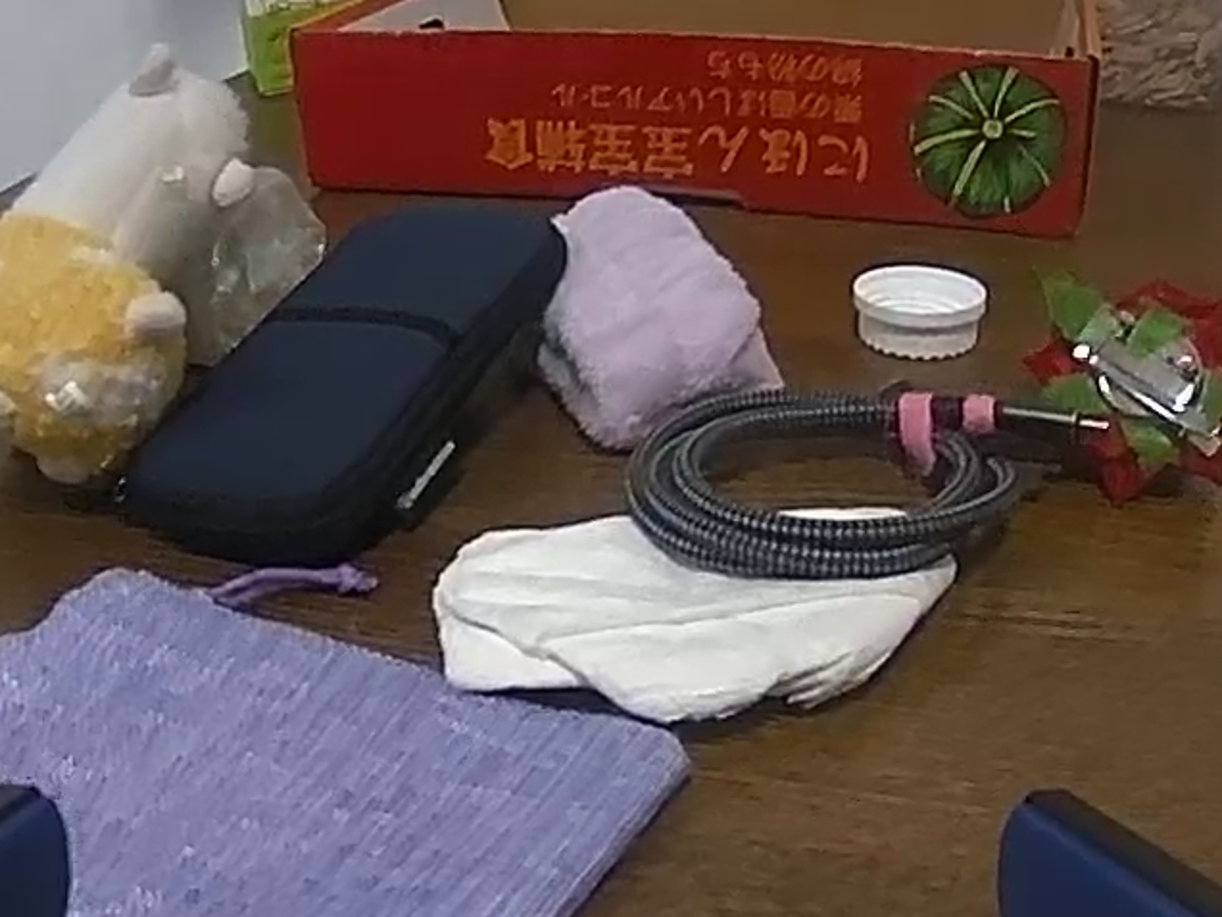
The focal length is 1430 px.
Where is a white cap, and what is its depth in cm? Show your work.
Location: (913, 314)
Edge pixels: (857, 312), (986, 312)
Apparent span = 986 − 857 = 129 px
Actual span ≈ 3.9 cm
Distance from the camera = focal length × actual span ÷ apparent span = 1430 × 3.9 ÷ 129 = 43.2 cm
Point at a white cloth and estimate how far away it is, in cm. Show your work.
Location: (538, 608)
Edge pixels: (434, 592), (894, 653)
Apparent span = √((894 − 434)² + (653 − 592)²) = 464 px
Actual span ≈ 9.6 cm
Distance from the camera = focal length × actual span ÷ apparent span = 1430 × 9.6 ÷ 464 = 29.6 cm
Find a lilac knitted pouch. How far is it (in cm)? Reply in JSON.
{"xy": [325, 852], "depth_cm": 24.2}
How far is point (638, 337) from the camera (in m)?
0.365
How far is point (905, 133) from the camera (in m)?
0.506
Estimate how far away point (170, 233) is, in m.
0.385
